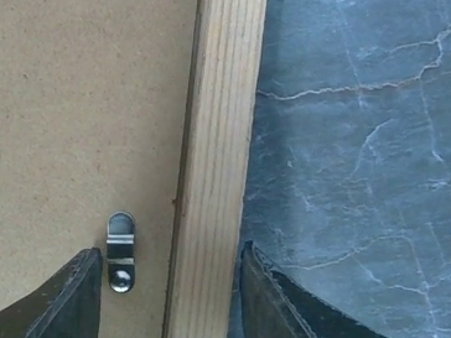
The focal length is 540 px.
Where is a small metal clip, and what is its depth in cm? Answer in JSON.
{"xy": [122, 222], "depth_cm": 16.0}
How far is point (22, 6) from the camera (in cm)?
15.8
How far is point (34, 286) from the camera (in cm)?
16.5
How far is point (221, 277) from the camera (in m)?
0.149
